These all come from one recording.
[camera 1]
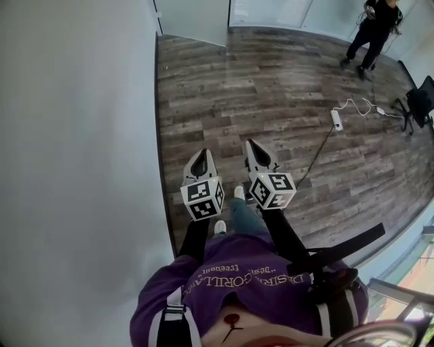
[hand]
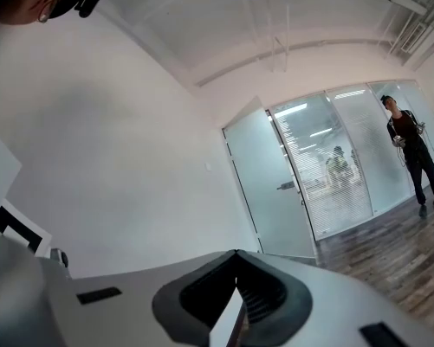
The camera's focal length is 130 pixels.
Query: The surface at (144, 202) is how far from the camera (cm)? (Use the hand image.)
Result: Roughly 59 centimetres
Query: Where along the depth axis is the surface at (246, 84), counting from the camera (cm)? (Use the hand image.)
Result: Roughly 223 centimetres
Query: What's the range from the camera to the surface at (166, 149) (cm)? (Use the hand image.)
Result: Roughly 89 centimetres
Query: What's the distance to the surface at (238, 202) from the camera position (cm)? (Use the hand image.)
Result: Roughly 194 centimetres
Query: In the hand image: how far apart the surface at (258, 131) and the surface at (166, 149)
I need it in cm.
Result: Roughly 132 centimetres
